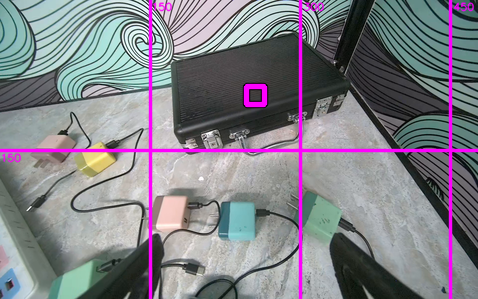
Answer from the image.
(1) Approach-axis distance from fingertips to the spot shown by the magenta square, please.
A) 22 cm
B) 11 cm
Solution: A
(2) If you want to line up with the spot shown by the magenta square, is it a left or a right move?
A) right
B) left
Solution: A
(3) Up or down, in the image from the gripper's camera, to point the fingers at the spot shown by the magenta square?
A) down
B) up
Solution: B
